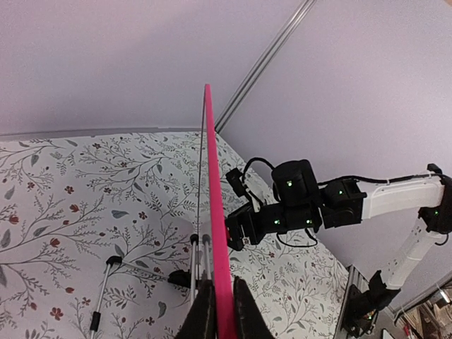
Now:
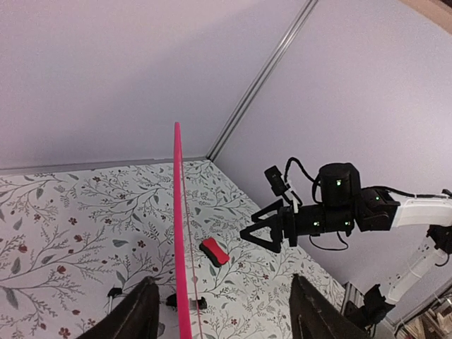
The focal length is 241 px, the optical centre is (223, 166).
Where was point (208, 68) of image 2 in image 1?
[219, 35]
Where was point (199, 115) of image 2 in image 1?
[207, 83]
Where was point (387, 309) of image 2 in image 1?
[392, 295]
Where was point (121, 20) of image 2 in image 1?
out of view
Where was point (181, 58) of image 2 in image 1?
[191, 22]
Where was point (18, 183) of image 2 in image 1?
[12, 149]
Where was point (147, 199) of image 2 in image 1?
[150, 168]
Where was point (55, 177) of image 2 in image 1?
[52, 143]
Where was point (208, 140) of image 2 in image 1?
[215, 110]
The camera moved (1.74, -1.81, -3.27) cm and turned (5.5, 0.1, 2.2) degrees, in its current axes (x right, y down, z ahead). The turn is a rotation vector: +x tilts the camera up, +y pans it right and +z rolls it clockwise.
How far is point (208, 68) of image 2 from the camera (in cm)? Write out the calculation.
Match in image 1: (219, 35)
Lens distortion: too large to triangulate
Depth by eye ≈ 65.1 cm
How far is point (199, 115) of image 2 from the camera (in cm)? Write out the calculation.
Match in image 1: (207, 83)
Lens distortion: small
Corrected for the turn = (207, 83) rotated by (-5.5, -0.1, -2.2) degrees = (204, 109)
Parallax in y = 109 - 115 = -6 px, too small to triangulate
Depth by eye ≈ 76.7 cm
